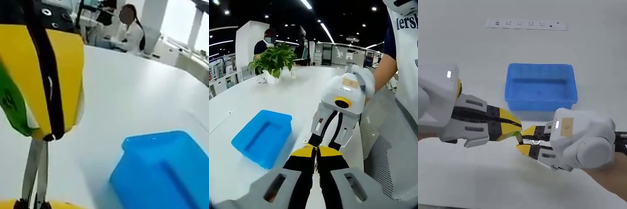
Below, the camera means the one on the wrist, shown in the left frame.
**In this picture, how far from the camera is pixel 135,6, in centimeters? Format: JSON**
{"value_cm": 394.1}

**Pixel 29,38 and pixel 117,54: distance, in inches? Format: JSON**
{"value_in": 28.2}

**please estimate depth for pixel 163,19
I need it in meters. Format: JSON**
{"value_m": 4.229}

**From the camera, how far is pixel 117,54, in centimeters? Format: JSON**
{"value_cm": 76.2}

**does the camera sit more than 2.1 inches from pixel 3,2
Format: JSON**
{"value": true}

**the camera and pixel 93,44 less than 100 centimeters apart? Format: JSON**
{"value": false}

